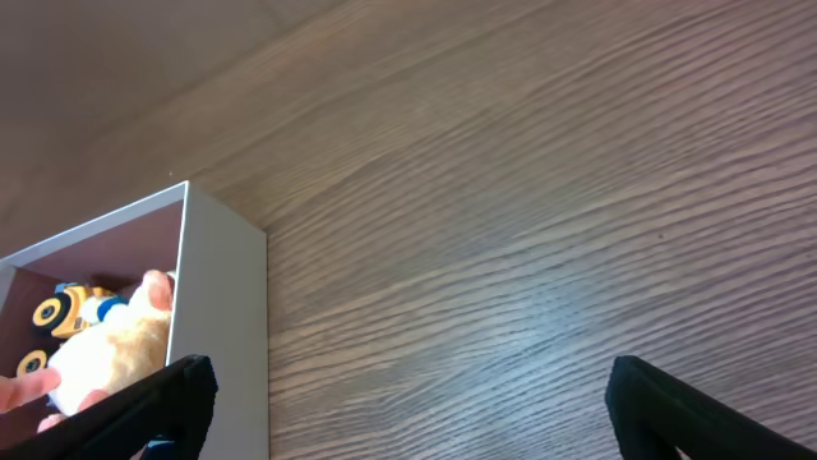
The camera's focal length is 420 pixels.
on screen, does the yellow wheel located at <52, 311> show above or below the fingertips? Above.
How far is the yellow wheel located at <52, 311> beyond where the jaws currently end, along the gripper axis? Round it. About 20 cm.
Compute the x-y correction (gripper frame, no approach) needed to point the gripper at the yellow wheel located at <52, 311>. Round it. Left: 28 cm, down: 13 cm.
